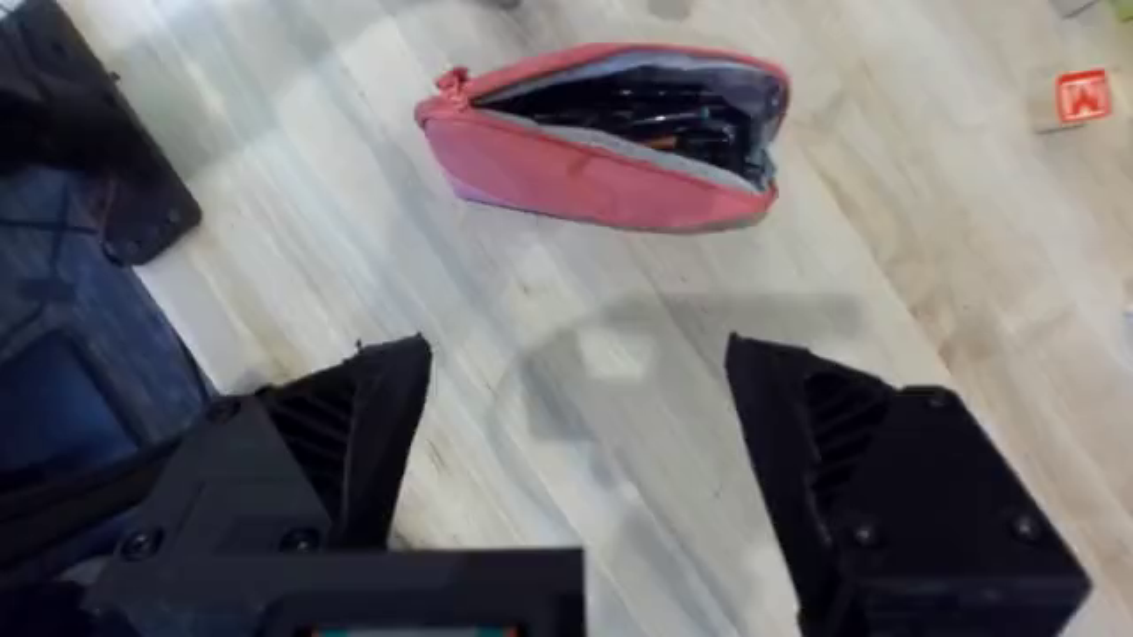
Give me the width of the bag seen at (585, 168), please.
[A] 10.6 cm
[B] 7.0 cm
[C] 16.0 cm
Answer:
[A]
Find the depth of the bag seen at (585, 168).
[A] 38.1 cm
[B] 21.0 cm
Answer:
[A]
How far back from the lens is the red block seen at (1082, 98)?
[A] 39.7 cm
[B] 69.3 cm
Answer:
[A]
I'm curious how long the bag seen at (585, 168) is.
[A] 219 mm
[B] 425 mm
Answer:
[A]
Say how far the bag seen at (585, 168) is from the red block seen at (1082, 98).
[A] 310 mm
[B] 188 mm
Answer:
[A]
